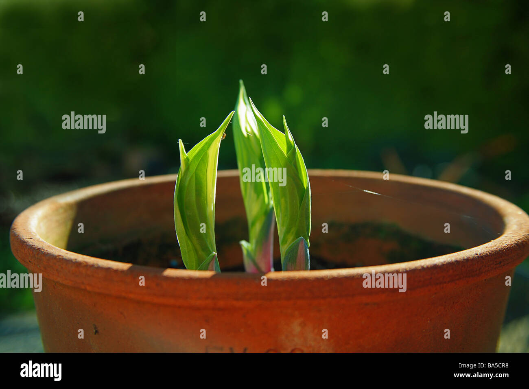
lens-to-green hosta shoot located at column 254, row 189 distance (mm): 417
the green hosta shoot located at column 254, row 189 / pixel column 323, row 191 distance (mm): 85
front-most of pixel column 104, row 304, pixel column 131, row 195: pixel column 104, row 304
